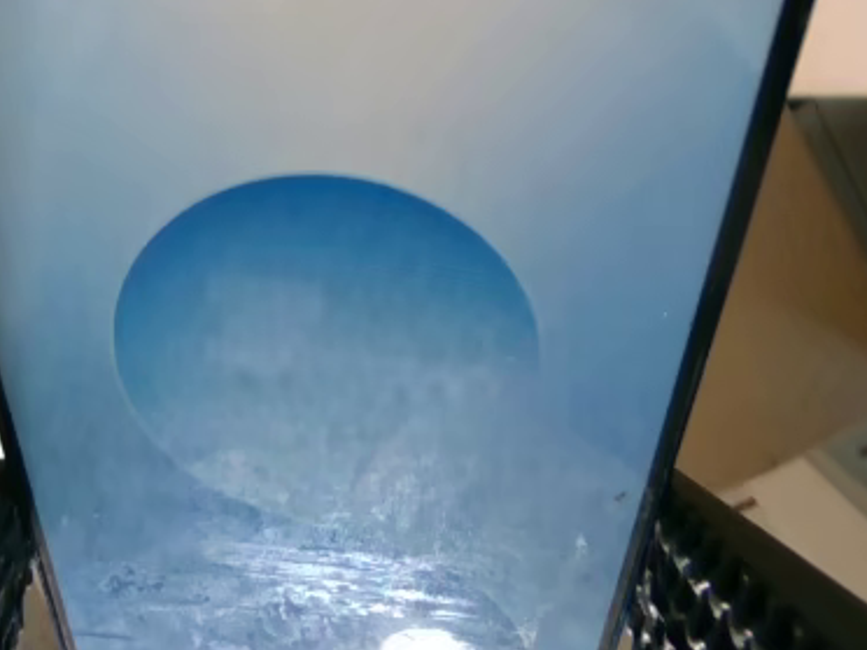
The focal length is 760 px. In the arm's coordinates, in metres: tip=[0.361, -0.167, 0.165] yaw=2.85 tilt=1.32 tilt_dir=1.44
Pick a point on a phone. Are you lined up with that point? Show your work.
Phone: at (346, 80)
Where the gripper would land if lowered vertically: (331, 504)
Gap right in the picture ≈ 0.028 m
Gap up in the picture ≈ 0.021 m
Picture right, in the arm's axes = (cos(yaw), sin(yaw)) = (cos(2.85), sin(2.85)) = (-0.958, 0.287)
Picture up, in the arm's axes = (-sin(yaw), cos(yaw)) = (-0.287, -0.958)
Move = gap right × picture right + gap up × picture up = 0.028 × (-0.958, 0.287) + 0.021 × (-0.287, -0.958) = (-0.033, -0.012) m
New position = tip + move = (0.361, -0.167) + (-0.033, -0.012) = (0.328, -0.179) m
Length of the move = √((-0.033)² + (-0.012)²) = 0.035 m
Lined up (within 0.02 m)? 0.035 ≥ 0.02, so no
